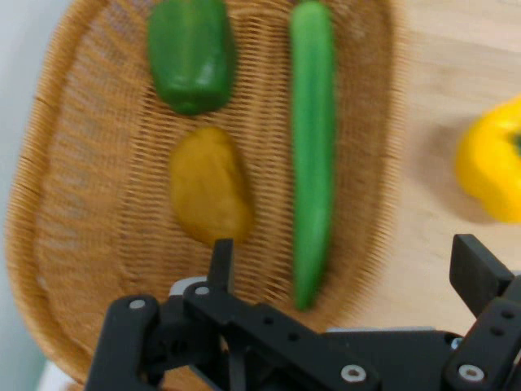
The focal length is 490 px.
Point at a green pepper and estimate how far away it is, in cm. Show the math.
Location: (190, 52)
Opposite edges: (148, 57), (236, 57)
Size in pixels = 236 - 148 = 88 px
Real size ≈ 6.7 cm
Distance = focal length · real size / size in pixels = 490 · 6.7 / 88 = 37.3 cm
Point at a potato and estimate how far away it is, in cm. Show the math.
Location: (210, 186)
Opposite edges: (170, 193), (248, 181)
Size in pixels = √((248 - 170)² + (193 - 181)²) = 79 px
Real size ≈ 5.6 cm
Distance = focal length · real size / size in pixels = 490 · 5.6 / 79 = 34.7 cm
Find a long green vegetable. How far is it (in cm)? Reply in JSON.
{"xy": [313, 147], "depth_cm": 34.6}
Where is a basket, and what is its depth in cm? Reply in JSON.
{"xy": [89, 204], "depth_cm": 37.1}
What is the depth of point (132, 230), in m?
0.382
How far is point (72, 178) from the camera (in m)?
0.364
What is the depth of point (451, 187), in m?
0.360
